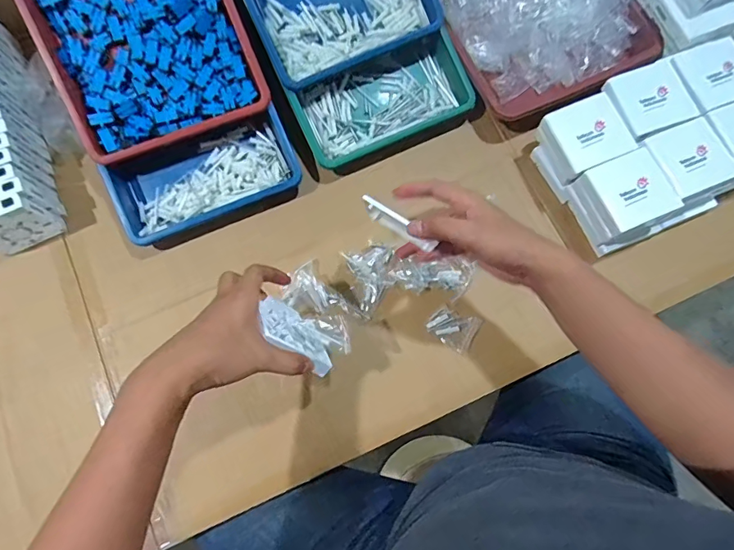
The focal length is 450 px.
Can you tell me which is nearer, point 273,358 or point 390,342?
point 273,358

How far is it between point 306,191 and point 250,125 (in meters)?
0.12

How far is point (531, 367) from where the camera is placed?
0.56m

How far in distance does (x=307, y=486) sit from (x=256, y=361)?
244mm

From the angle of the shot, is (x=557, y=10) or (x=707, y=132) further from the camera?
(x=557, y=10)

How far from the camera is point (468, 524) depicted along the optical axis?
0.34 meters

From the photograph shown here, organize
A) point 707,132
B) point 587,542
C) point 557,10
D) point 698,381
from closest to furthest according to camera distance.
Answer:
point 587,542 < point 698,381 < point 707,132 < point 557,10

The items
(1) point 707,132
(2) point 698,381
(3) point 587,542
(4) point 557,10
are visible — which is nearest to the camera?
(3) point 587,542

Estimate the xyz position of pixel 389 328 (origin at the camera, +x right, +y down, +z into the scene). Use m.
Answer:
(0.028, 0.069, 0.572)

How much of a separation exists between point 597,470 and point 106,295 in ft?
1.94

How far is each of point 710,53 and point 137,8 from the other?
713mm

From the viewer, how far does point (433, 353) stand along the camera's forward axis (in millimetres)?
563

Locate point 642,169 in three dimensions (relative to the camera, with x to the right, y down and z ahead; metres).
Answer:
(0.325, -0.124, 0.528)

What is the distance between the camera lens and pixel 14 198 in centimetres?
53.2

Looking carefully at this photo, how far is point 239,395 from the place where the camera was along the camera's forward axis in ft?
1.86

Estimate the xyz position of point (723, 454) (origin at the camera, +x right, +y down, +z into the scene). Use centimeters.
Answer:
(28.8, 14.6, 36.2)

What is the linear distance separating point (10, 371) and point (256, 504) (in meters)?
0.36

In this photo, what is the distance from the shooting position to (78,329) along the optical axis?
0.58 metres

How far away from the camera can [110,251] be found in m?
0.60

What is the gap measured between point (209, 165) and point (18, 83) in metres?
0.29

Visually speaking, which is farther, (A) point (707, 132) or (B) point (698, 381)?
(A) point (707, 132)

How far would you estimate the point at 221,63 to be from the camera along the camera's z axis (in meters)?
0.57

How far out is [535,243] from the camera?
0.40m
